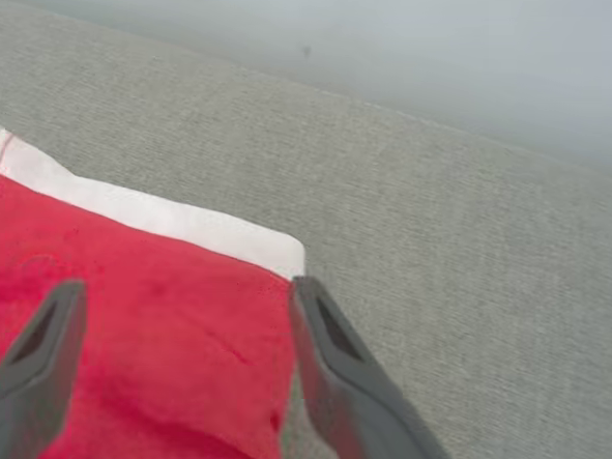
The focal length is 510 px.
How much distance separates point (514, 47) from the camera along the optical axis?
372mm

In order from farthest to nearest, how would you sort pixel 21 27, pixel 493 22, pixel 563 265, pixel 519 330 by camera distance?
pixel 493 22
pixel 21 27
pixel 563 265
pixel 519 330

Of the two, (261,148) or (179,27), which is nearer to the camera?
(261,148)

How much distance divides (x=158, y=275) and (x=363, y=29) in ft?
0.912

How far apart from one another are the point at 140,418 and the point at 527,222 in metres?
0.192

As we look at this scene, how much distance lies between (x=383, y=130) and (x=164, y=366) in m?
0.171

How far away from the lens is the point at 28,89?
0.247m

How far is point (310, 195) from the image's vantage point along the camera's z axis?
0.239 m

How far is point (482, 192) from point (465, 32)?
161 millimetres

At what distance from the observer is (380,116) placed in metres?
0.277

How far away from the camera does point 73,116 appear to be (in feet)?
0.791

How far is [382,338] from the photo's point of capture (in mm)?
206

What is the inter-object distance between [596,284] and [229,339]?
0.164 m

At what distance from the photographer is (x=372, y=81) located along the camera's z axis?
42.0 centimetres

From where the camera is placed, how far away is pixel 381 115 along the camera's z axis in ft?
0.914

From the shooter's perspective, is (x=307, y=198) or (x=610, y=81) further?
(x=610, y=81)

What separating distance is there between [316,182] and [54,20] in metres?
0.182

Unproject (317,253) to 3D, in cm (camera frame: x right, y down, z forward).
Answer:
(0.5, 1.0, 22.2)

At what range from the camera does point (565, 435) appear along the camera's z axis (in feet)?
0.658

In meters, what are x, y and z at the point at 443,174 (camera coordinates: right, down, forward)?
(0.064, -0.025, 0.260)

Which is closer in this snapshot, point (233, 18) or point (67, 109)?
point (67, 109)

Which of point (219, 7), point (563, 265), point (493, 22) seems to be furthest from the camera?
point (219, 7)

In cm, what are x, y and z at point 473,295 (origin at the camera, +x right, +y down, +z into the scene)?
(6.8, 2.8, 22.4)
